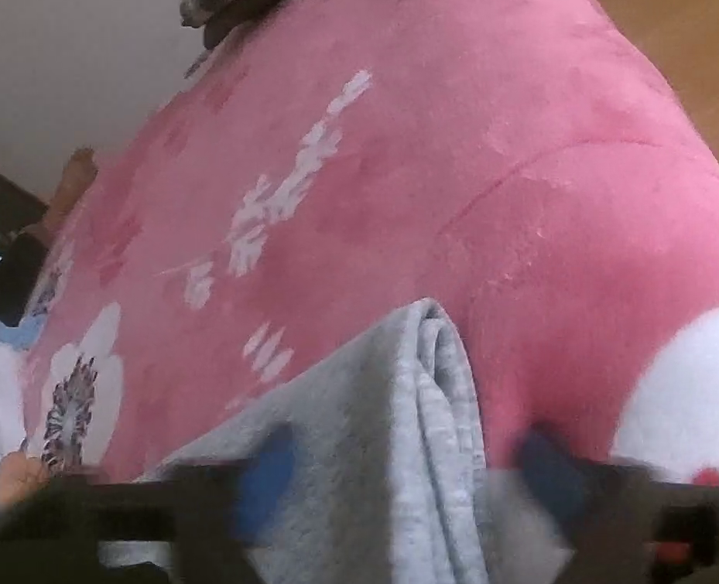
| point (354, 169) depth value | 26 centimetres |
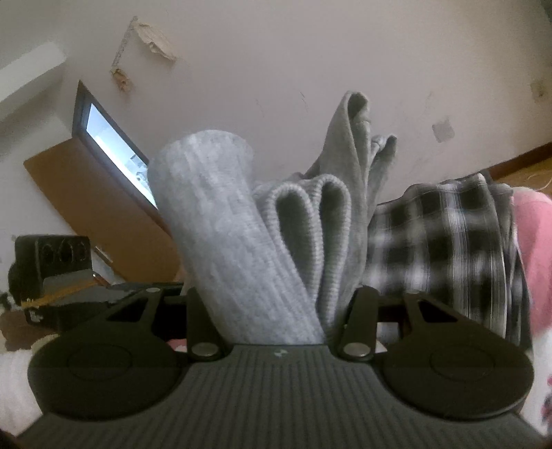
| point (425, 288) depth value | 23 centimetres |
